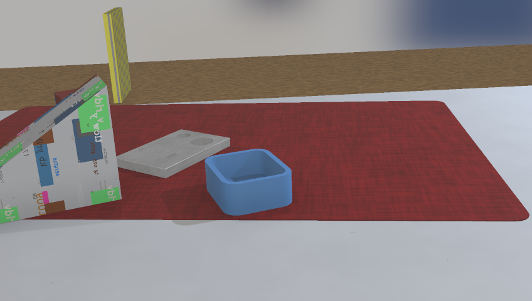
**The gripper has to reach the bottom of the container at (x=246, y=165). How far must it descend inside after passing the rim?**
2.6 cm

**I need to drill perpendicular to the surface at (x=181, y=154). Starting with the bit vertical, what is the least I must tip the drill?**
0°

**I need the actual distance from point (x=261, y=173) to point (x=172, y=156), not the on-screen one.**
11.1 cm

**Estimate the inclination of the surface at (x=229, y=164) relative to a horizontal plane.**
90°

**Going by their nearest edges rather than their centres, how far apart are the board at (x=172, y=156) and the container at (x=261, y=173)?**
5.4 cm

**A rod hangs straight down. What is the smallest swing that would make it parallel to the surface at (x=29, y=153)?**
0°

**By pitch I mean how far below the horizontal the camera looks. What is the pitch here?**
20°

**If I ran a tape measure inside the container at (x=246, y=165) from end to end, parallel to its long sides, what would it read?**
7.1 cm

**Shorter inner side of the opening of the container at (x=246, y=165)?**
5.7 cm

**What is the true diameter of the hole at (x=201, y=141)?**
2.8 cm

